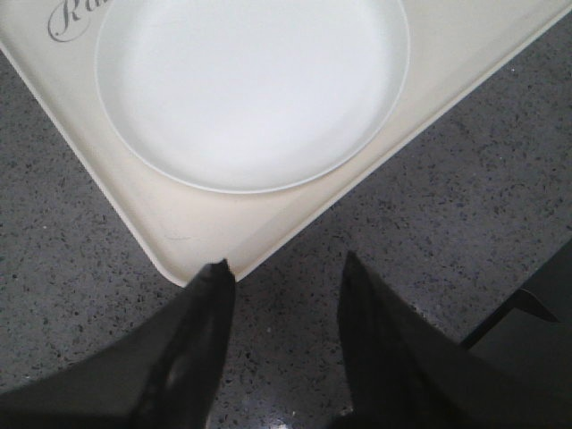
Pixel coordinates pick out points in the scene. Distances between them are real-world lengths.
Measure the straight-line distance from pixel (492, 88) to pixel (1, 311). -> 0.307 m
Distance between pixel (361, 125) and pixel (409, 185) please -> 0.044 m
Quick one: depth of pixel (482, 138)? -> 0.252 m
